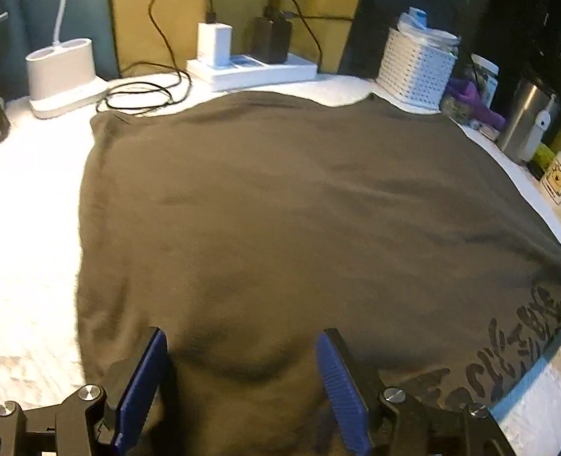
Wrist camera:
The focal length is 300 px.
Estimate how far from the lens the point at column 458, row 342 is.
The camera is 6.6 in from the point at column 458, row 342.
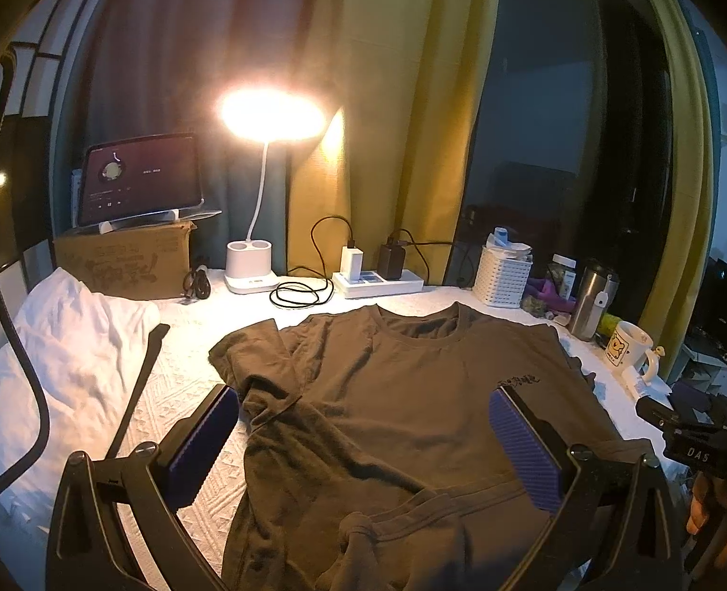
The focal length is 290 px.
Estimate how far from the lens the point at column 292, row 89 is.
The camera is 15.6 in from the point at column 292, row 89.
